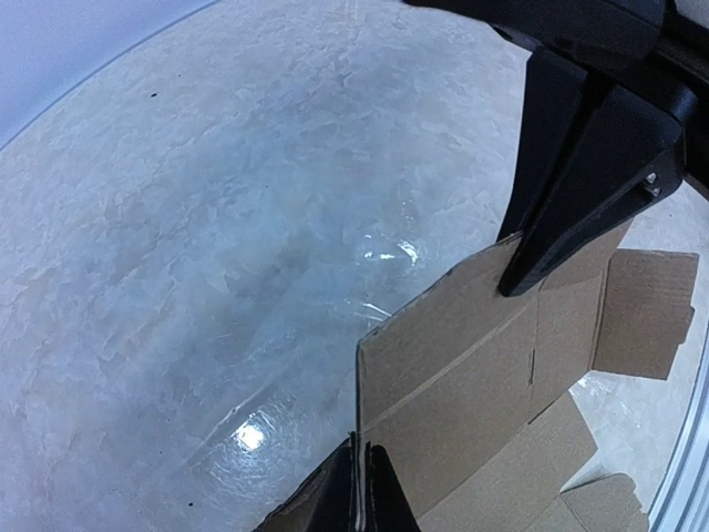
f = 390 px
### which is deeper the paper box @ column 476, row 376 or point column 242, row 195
point column 242, row 195

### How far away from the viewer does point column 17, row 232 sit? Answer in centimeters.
26 centimeters

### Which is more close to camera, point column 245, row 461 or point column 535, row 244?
point column 535, row 244

